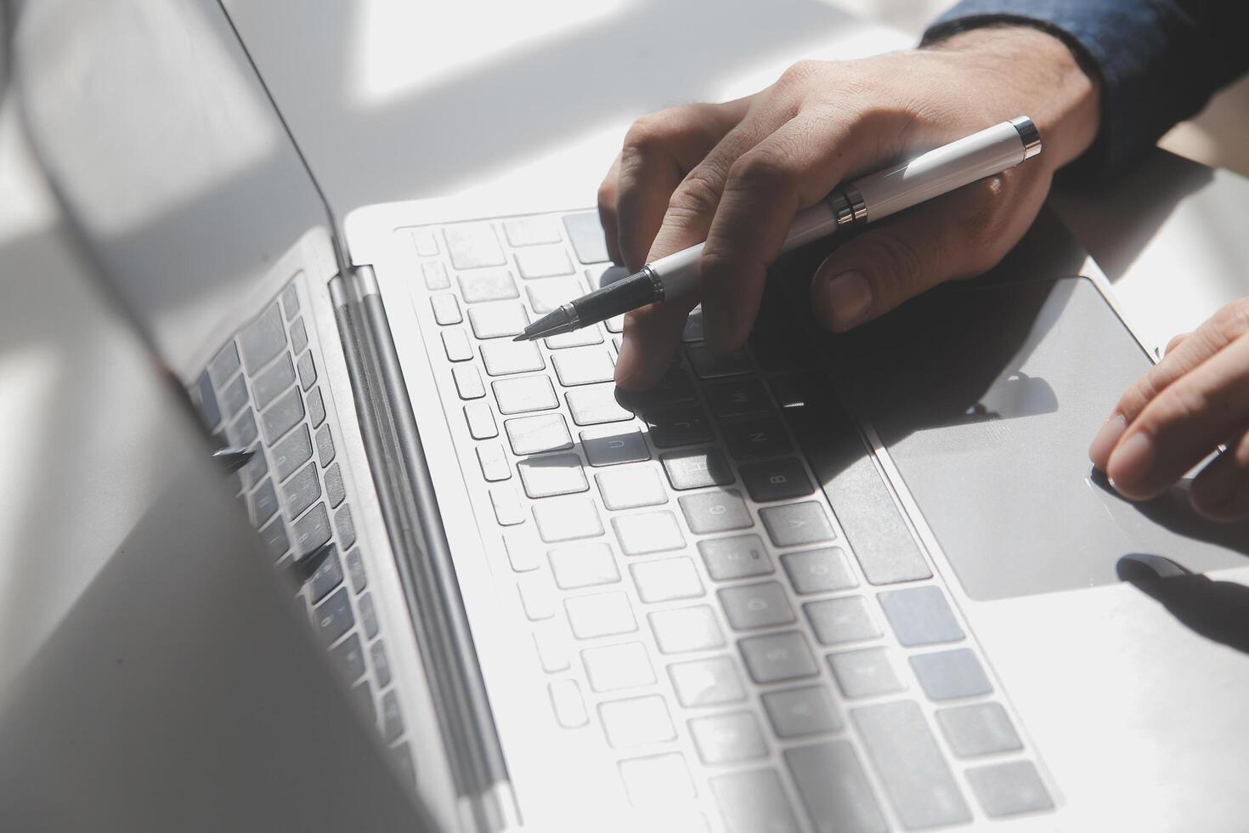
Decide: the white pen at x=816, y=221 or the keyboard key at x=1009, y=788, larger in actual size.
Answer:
the white pen
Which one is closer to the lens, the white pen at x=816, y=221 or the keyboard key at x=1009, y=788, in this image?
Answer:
the keyboard key
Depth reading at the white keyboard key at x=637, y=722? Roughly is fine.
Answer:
about 31cm
